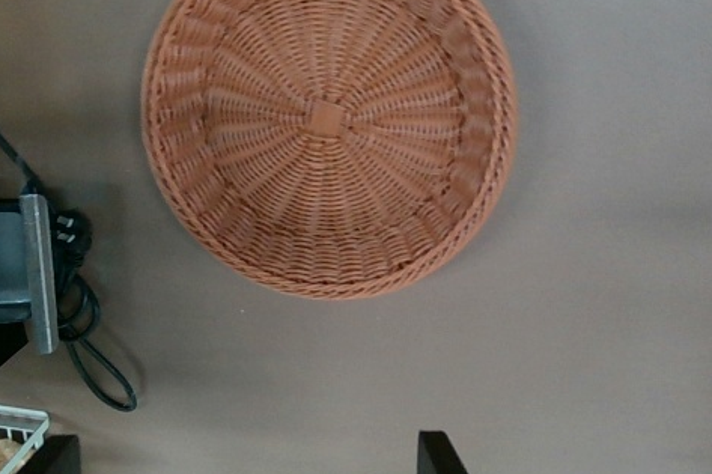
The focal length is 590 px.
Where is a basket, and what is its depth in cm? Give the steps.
Location: (330, 94)
Edge pixels: (143, 109), (515, 109)
Apparent size = 515 − 143 = 372 px
Actual size ≈ 28.7 cm
Distance = focal length × actual size / apparent size = 590 × 28.7 / 372 = 45.5 cm
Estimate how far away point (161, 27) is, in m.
0.445
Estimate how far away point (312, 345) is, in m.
0.582
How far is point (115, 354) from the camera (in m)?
0.620
